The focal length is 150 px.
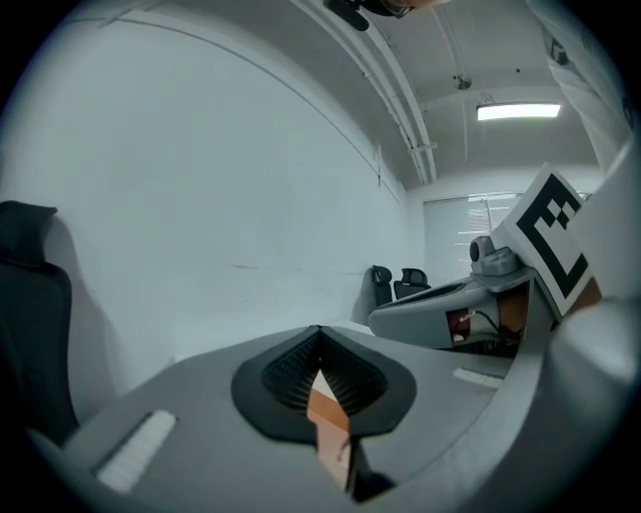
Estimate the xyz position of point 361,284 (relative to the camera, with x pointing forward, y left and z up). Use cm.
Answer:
(116.9, -32.5, -25.5)

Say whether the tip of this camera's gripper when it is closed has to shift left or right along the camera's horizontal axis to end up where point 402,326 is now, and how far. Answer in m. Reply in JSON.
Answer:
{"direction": "right", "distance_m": 0.054}

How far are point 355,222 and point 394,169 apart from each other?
76.30 inches

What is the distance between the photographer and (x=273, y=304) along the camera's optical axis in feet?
2.02

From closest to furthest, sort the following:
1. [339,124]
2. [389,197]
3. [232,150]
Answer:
1. [232,150]
2. [339,124]
3. [389,197]

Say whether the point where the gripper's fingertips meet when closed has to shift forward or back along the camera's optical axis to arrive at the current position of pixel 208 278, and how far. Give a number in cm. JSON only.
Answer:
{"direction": "forward", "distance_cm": 33.0}

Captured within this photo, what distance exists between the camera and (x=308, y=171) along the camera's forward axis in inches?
31.83

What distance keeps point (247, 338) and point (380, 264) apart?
4.341 feet

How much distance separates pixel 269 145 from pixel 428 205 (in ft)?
9.86

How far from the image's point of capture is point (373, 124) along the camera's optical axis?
6.012 feet

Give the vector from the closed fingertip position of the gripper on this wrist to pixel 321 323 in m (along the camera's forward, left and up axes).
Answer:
(0.705, 0.005, -0.352)

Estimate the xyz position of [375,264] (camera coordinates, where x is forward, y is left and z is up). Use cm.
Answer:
(138.5, -52.0, -11.2)

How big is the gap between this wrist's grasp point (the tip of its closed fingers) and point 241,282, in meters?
0.52

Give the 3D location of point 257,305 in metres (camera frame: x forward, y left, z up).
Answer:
(0.564, 0.251, -0.213)

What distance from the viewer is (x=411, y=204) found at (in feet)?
8.80

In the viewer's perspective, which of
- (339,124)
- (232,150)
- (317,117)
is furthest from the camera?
(339,124)

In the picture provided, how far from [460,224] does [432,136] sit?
1.88 m

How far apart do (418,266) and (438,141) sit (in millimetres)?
2673

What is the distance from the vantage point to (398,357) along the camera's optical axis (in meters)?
0.06

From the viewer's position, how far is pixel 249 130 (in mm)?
543

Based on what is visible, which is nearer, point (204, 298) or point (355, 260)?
point (204, 298)

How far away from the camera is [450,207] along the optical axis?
7.268ft

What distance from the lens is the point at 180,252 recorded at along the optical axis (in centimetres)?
37.8

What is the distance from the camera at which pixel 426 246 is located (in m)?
2.43

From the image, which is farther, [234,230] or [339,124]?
[339,124]

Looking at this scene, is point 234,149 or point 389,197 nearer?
point 234,149

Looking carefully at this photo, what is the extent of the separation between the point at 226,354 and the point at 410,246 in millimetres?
3053
